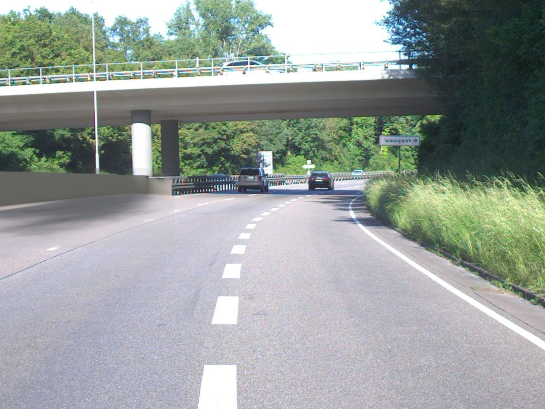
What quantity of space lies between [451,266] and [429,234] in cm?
885

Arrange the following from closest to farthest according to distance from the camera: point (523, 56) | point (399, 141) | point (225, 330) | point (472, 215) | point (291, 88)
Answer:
1. point (225, 330)
2. point (472, 215)
3. point (523, 56)
4. point (399, 141)
5. point (291, 88)

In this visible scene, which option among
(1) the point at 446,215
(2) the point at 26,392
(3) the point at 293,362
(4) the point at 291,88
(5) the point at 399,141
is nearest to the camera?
(2) the point at 26,392

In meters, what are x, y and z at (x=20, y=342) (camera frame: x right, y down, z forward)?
(-2.23, 1.21, 12.11)

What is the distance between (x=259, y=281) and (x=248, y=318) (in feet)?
15.1

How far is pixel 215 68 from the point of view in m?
78.1

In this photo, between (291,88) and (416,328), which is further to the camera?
(291,88)

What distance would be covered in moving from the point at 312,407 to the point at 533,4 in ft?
91.8

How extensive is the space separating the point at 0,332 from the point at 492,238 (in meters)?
10.8

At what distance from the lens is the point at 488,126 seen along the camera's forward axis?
5877 centimetres

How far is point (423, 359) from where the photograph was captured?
1114cm

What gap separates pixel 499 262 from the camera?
20.8 m

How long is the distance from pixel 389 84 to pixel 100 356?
66.9 m

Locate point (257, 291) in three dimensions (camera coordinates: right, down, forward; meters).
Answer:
(-0.19, 1.09, 17.27)

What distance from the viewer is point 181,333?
41.8 ft

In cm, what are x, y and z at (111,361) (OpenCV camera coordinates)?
(-128, 124, 1088)

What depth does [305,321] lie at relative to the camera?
13.9 meters

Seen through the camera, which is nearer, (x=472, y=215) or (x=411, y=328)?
(x=411, y=328)

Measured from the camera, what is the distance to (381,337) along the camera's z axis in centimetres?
1265

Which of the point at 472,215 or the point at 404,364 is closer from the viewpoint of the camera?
the point at 404,364

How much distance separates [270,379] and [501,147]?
38.1 metres

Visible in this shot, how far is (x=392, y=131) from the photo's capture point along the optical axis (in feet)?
219

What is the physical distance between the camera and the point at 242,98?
7894 cm
